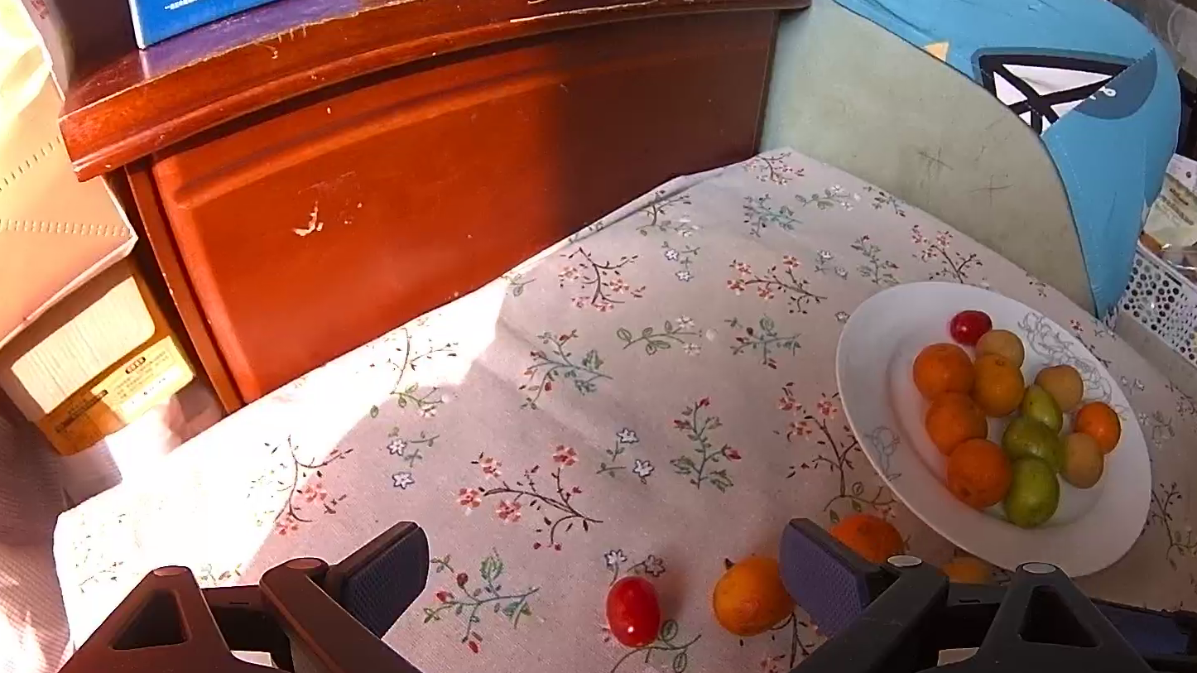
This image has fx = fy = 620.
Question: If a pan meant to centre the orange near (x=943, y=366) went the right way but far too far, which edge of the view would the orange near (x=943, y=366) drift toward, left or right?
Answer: Left

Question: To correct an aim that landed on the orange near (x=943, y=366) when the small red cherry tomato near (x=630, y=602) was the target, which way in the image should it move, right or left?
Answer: Left

